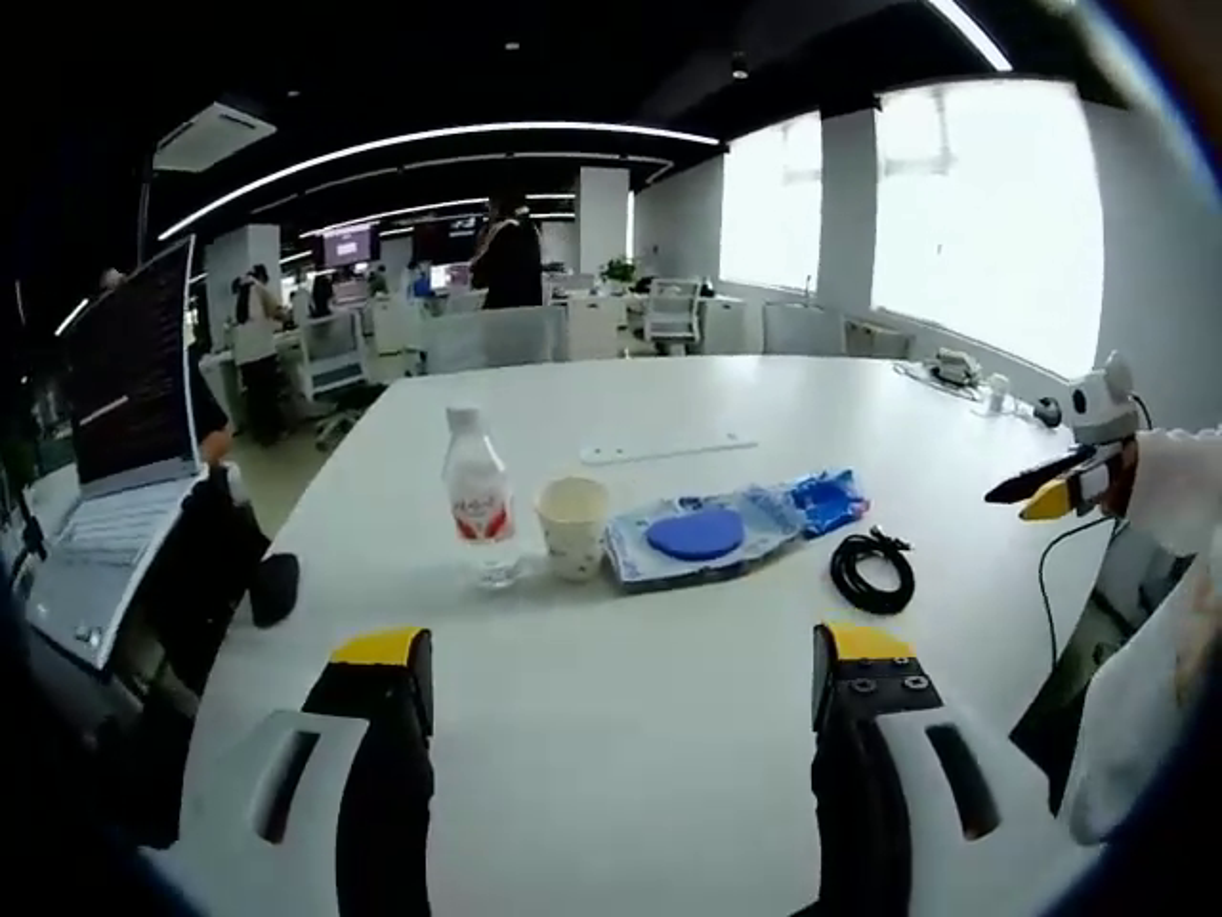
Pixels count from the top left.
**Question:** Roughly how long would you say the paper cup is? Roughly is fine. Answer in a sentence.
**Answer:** It's about 97 millimetres long.

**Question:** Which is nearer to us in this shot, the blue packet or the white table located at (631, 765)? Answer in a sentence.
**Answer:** The white table is nearer.

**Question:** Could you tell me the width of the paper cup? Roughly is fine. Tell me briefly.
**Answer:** Something like 55 millimetres.

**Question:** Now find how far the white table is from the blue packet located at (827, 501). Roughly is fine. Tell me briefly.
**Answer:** Close to 401 millimetres.

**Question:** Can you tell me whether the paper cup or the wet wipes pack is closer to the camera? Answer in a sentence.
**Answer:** It looks like the paper cup is nearer.

